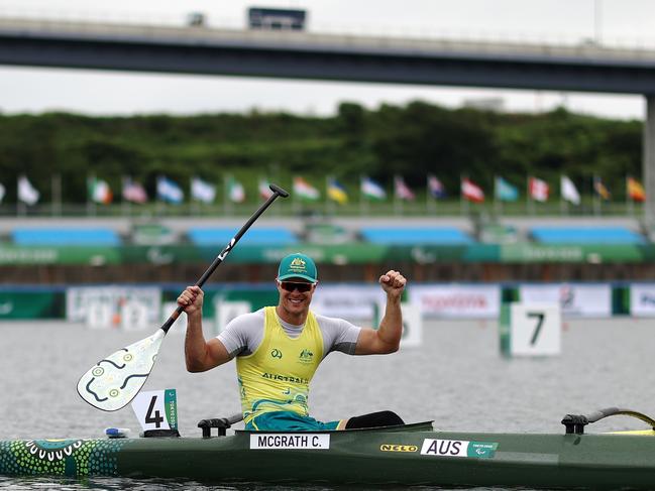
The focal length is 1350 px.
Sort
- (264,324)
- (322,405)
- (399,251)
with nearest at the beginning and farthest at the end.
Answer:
(264,324)
(322,405)
(399,251)

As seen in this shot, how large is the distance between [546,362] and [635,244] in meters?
34.9

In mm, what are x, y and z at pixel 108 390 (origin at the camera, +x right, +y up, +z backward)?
(-2069, -1373, -12766)

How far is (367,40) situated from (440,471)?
5025 cm

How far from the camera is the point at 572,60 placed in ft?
209

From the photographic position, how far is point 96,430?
17.1 metres

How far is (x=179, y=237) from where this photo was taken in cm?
7119

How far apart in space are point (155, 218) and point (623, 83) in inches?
1025

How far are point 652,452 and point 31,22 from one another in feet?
165

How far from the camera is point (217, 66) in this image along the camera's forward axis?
196ft

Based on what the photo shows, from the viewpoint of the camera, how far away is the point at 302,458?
12.2 metres

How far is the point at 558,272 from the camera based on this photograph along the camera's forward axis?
6059cm

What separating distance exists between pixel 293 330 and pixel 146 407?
2180 mm

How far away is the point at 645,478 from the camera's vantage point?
37.7ft

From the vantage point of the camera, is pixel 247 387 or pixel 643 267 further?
pixel 643 267

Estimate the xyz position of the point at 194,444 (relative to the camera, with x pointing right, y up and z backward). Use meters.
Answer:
(-1.24, -1.86, -12.61)

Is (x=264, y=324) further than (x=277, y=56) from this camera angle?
No

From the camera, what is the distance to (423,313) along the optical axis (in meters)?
49.3

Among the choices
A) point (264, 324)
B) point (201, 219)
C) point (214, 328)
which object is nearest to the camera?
point (264, 324)

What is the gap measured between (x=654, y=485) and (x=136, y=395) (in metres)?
4.83

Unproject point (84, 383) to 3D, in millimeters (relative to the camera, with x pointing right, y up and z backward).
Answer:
(-2288, -1300, -12711)

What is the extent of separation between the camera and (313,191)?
235ft

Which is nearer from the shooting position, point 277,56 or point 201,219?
point 277,56
